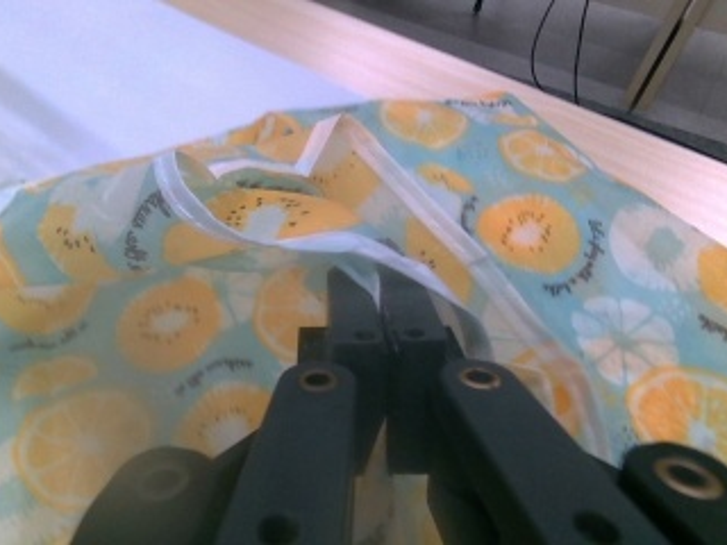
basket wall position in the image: Can't see any basket wall
bag pixel: 128,330
